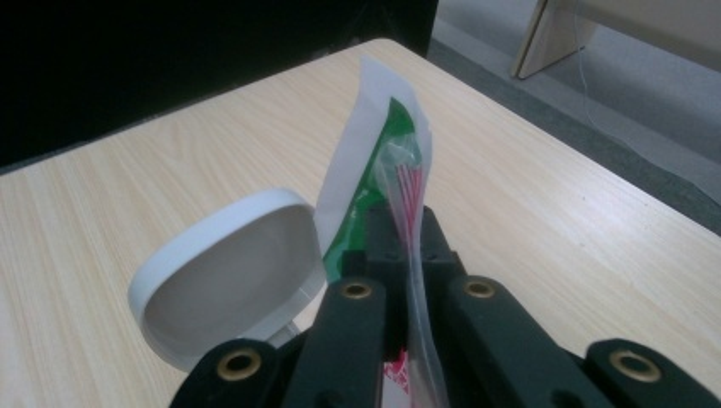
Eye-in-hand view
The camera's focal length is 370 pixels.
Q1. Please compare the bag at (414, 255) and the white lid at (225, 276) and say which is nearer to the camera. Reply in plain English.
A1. Looks like the bag.

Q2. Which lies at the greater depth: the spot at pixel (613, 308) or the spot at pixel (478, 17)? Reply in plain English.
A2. Looks like the spot at pixel (478, 17).

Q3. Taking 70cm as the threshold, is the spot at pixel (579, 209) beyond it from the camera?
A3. No.

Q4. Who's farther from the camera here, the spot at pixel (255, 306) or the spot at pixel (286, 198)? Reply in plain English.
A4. The spot at pixel (255, 306), by depth.

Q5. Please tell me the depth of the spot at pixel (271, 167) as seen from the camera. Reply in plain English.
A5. Depth: 38.1cm.

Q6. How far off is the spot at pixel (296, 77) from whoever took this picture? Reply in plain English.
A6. 48.3cm or so.

